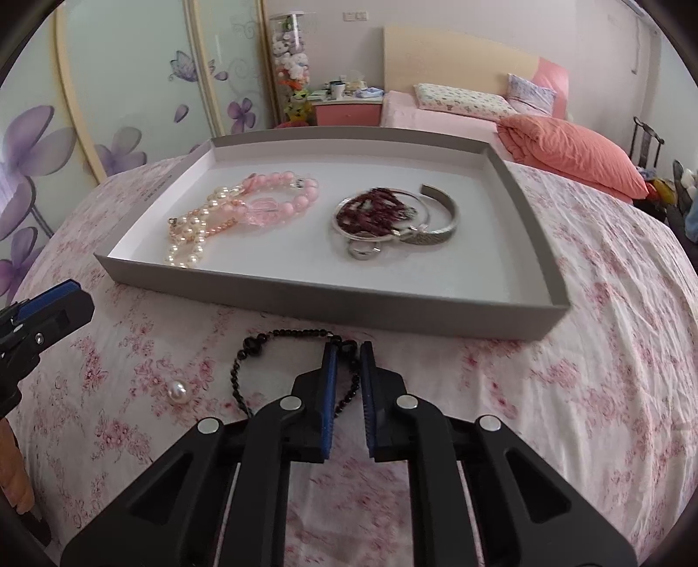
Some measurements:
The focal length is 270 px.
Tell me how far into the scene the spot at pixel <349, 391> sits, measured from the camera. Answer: About 11.5 centimetres from the camera.
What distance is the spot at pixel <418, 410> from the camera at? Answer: That's 7.3 centimetres.
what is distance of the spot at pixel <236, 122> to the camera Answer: It's about 134.4 centimetres away.
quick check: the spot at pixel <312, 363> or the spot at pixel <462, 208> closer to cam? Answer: The spot at pixel <312, 363>, I think.
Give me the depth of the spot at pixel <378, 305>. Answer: Depth: 11.5 centimetres.
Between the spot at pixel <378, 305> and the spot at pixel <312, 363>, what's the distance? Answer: It's about 4.4 centimetres.
